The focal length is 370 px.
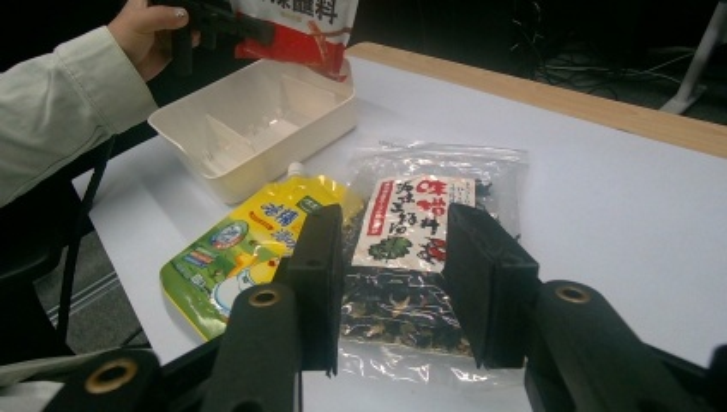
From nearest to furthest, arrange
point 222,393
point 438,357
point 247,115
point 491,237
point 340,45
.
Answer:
point 222,393, point 491,237, point 438,357, point 340,45, point 247,115

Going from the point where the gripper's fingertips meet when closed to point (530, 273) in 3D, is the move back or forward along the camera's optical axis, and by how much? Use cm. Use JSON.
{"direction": "back", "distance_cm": 4.1}

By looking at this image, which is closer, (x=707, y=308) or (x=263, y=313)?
(x=263, y=313)

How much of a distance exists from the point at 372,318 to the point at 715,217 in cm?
30.7

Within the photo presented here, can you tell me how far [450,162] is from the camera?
0.400 metres

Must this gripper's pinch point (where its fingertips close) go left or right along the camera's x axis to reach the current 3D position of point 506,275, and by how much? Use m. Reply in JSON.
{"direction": "right", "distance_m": 0.019}

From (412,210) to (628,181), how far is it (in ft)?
0.716

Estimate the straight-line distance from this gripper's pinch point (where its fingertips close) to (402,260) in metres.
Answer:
0.195

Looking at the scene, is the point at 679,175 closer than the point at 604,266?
No

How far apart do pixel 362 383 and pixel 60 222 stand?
452 millimetres

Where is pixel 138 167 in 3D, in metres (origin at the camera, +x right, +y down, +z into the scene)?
(-0.328, -0.056, 0.540)

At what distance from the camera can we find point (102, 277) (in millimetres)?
1354

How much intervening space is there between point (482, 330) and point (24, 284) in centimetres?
54.7

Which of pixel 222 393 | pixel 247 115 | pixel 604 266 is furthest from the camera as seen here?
pixel 247 115

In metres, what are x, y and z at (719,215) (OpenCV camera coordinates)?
(0.306, 0.008, 0.318)

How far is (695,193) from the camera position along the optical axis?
0.339 meters

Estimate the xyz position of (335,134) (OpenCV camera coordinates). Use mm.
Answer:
(-36, -93, 489)

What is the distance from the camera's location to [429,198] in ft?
1.161

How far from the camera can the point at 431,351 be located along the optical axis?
26.1 cm

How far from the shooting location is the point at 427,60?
0.673 m

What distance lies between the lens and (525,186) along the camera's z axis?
1.255ft

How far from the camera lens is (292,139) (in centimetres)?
44.2

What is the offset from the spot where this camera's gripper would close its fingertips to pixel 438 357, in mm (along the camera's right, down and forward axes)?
(44, 100, 149)

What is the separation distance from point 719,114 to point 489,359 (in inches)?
73.93

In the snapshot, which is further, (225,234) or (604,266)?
(225,234)

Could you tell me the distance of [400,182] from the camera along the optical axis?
379mm

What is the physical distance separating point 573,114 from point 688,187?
177 mm
